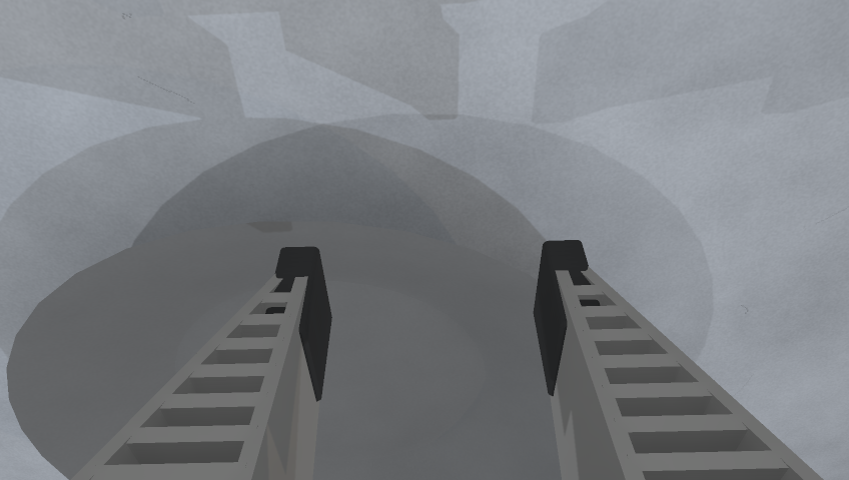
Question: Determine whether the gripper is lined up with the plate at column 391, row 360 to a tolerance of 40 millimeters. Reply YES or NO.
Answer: NO

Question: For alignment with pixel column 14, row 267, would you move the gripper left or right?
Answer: left

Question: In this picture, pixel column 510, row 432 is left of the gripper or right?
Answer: right

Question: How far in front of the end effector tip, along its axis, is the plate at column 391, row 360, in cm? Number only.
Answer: 3.5

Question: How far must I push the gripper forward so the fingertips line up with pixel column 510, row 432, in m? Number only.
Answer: 0.030

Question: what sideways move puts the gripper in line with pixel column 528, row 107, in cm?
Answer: right: 2.1

